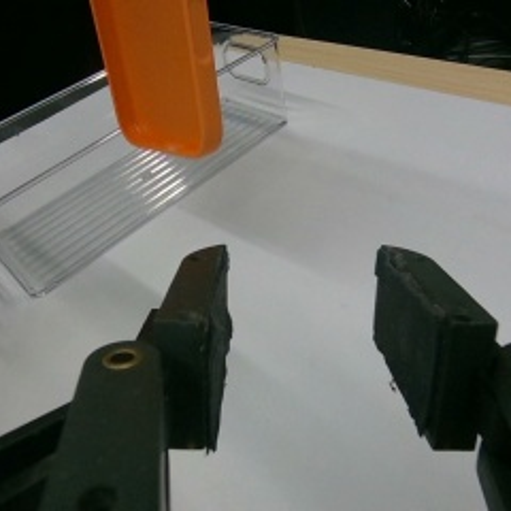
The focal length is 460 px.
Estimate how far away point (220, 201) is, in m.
0.341
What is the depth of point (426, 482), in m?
0.187
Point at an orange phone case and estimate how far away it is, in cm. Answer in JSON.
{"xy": [152, 30], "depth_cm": 20.8}
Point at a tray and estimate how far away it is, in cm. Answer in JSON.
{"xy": [45, 182], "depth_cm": 27.2}
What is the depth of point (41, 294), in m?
0.304
